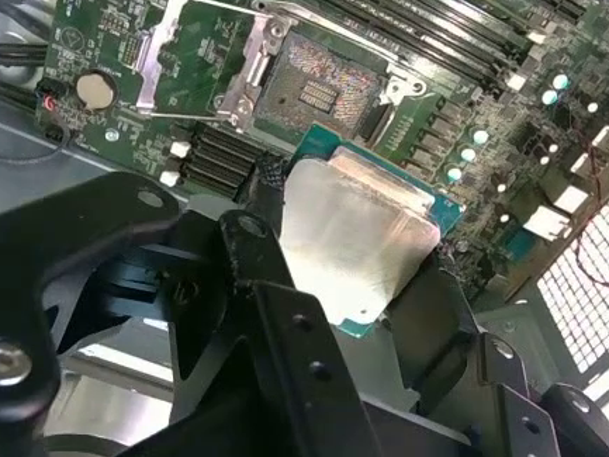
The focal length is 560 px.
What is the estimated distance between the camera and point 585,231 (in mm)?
311

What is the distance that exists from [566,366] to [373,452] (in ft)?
0.835

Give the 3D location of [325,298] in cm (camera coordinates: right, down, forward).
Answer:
(0.6, 1.9, 15.0)

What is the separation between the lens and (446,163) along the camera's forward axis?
13.12 inches

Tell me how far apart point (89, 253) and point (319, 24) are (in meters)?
0.239

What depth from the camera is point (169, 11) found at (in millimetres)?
248

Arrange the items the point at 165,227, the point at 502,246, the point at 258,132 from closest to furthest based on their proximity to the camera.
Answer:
the point at 165,227 < the point at 258,132 < the point at 502,246

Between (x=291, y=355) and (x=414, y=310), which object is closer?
(x=291, y=355)

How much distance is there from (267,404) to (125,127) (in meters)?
0.286

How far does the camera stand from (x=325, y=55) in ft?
0.985

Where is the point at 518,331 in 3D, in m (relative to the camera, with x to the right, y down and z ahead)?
(0.121, 0.058, 0.310)

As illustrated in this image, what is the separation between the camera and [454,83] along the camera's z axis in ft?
1.014

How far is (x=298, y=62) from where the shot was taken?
302 mm

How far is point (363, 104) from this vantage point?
0.314 metres

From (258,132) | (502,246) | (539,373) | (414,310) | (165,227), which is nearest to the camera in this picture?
(165,227)

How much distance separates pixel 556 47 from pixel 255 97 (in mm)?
162

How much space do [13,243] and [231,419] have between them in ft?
0.127

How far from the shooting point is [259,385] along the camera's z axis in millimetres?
78

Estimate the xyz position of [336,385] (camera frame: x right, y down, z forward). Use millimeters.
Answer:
(4, 22, 75)

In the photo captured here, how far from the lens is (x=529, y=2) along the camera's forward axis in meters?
0.283

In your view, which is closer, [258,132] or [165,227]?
[165,227]

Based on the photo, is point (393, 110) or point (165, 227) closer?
point (165, 227)
